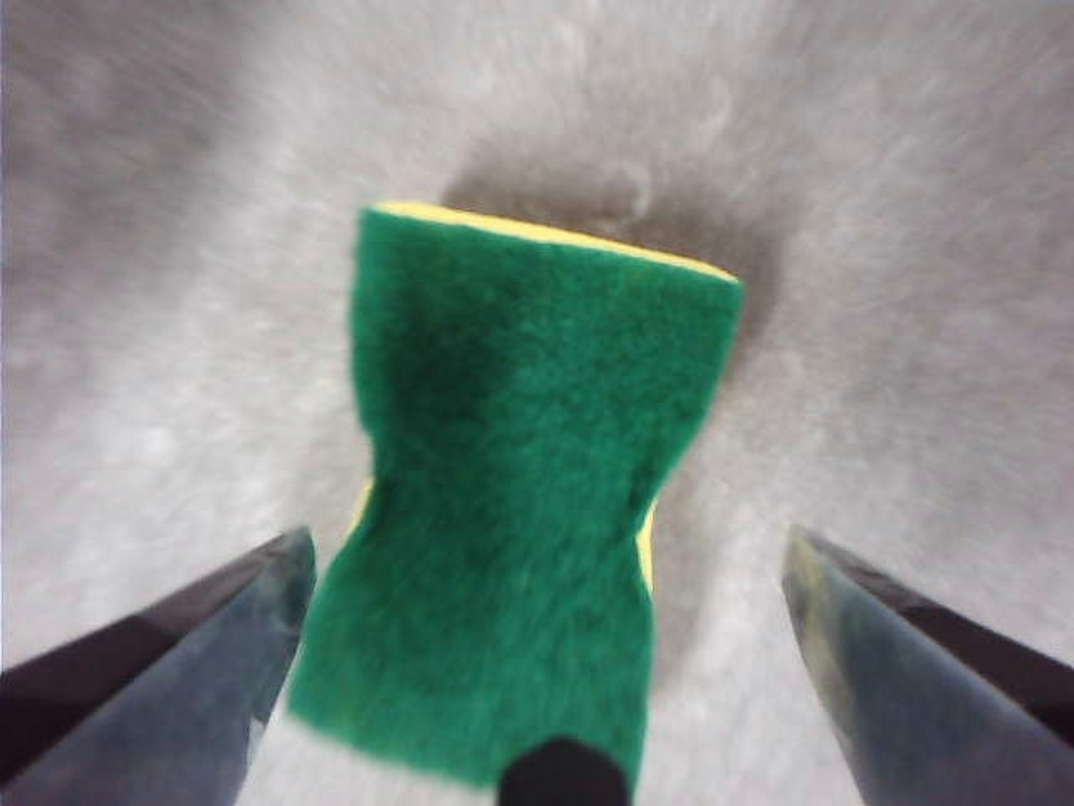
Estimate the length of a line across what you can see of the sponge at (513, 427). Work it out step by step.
True size ≈ 9.9 cm
Endpoints: (438, 776), (557, 230)
Apparent size = √((557 − 438)² + (776 − 230)²) = 559 px
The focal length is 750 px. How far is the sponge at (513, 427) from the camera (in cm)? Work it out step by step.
Depth = focal length × true size ÷ apparent size = 750 × 9.9 ÷ 559 = 13.3 cm
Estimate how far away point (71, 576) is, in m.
0.18
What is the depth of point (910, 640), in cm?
9.5
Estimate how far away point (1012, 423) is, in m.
0.15
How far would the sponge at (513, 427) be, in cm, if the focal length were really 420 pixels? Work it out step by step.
Depth = focal length × true size ÷ apparent size = 420 × 9.9 ÷ 559 = 7.4 cm
